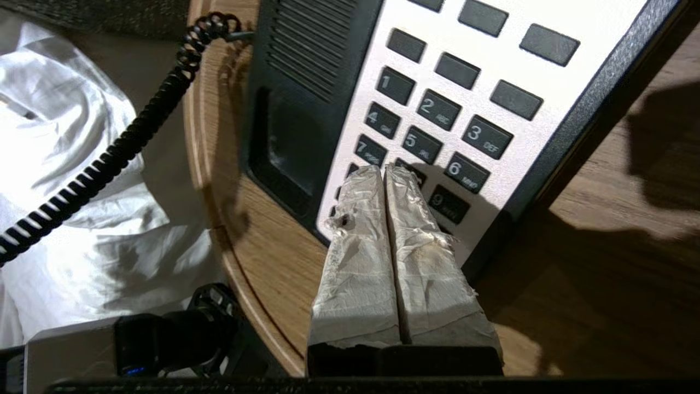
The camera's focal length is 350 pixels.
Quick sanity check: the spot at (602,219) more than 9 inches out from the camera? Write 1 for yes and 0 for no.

0

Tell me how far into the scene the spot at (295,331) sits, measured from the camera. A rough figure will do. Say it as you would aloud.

Ten inches.

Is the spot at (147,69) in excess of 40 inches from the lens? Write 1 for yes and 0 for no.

0

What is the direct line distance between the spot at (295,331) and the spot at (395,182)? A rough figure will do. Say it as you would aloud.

Seven inches.

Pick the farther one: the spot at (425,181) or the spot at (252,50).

The spot at (252,50).

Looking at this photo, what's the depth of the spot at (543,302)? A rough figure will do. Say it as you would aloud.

Six inches.

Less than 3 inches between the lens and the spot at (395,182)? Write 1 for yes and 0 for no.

0

